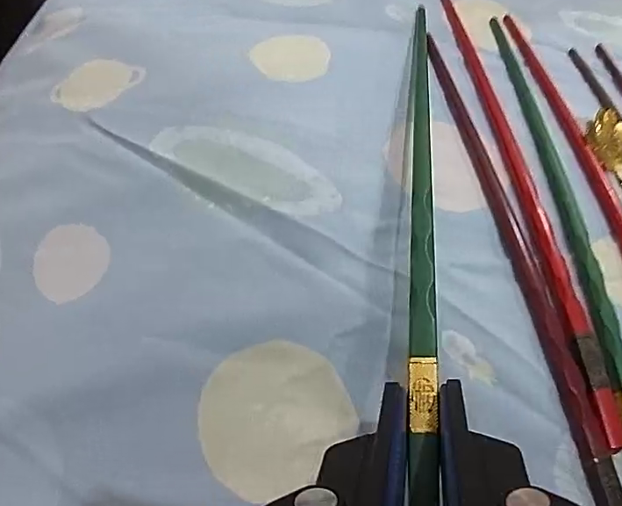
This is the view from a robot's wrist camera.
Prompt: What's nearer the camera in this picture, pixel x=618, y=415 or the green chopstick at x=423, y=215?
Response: pixel x=618, y=415

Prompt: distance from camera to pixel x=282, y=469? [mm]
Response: Estimated at 138 millimeters.

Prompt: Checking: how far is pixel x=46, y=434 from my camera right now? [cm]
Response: The depth is 14.2 centimeters.

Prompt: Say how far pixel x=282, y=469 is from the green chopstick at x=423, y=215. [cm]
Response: Estimated: 9.1 centimeters.

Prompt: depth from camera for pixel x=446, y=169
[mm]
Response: I'd estimate 197 millimeters.

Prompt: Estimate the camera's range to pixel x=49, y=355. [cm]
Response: Roughly 15.5 centimeters.

